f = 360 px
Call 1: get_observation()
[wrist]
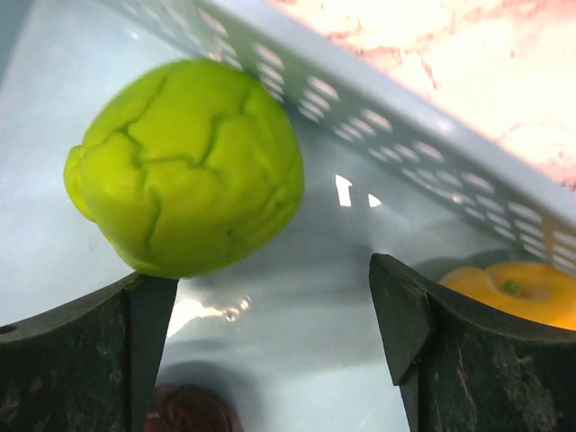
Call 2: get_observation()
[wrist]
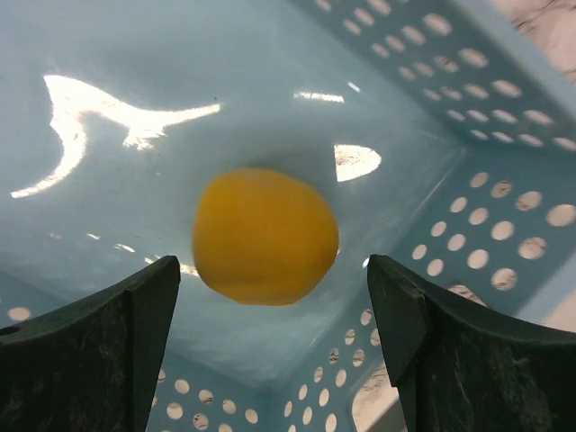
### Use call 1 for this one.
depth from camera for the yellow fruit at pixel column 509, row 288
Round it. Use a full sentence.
The range from the camera to the yellow fruit at pixel column 509, row 288 is 14 cm.

